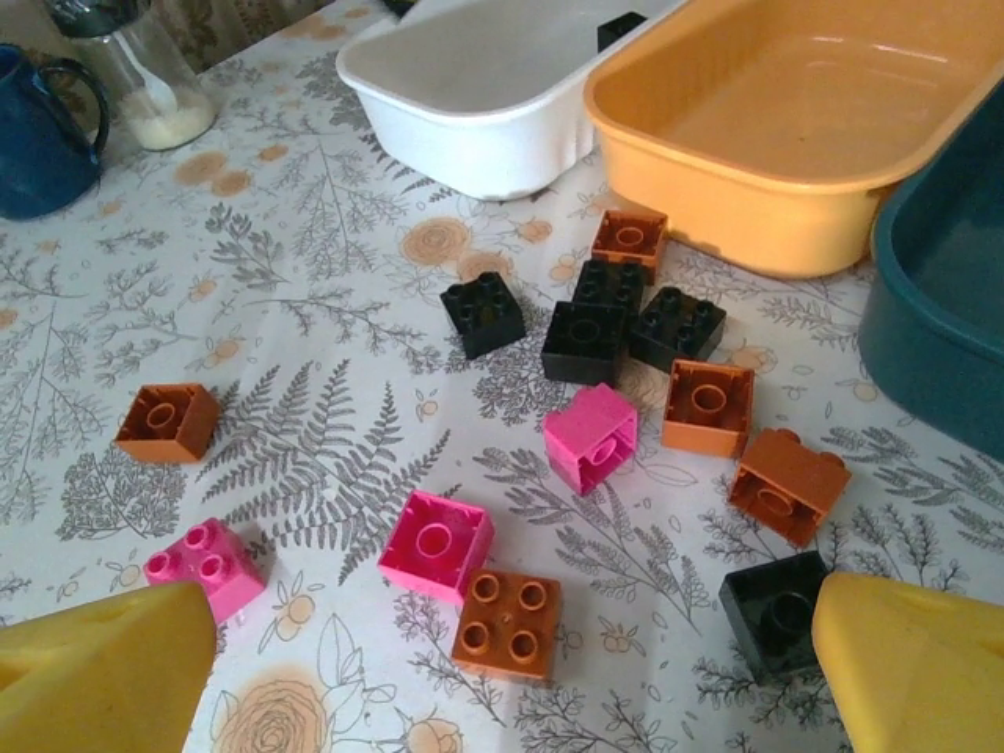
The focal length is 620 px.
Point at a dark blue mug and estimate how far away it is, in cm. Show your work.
Location: (50, 165)
Endpoints: (54, 61), (54, 210)
Span in the image = 210 - 61 = 149 px
True span ≈ 9.9 cm
Depth = focal length * true span / span in the image = 620 * 9.9 / 149 = 41.2 cm
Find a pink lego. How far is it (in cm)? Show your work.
Location: (441, 537)
Endpoints: (392, 531), (484, 562)
Span in the image = sqrt((484 - 392)^2 + (562 - 531)^2) = 97 px
True span ≈ 3.6 cm
Depth = focal length * true span / span in the image = 620 * 3.6 / 97 = 23.0 cm
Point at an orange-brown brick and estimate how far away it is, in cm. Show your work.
Location: (510, 615)
Endpoints: (500, 674), (515, 575)
Span in the image = sqrt((515 - 500)^2 + (674 - 575)^2) = 100 px
True span ≈ 3.2 cm
Depth = focal length * true span / span in the image = 620 * 3.2 / 100 = 19.8 cm
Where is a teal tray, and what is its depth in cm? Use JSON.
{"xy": [932, 325], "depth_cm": 19.6}
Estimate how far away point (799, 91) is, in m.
0.380
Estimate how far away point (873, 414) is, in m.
0.248
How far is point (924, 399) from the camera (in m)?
0.226
